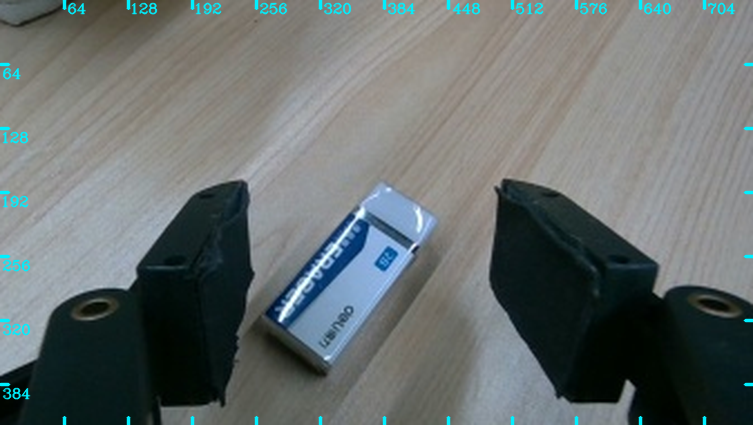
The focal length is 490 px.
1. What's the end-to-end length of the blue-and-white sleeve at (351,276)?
4.2 cm
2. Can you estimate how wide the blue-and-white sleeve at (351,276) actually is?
1.7 cm
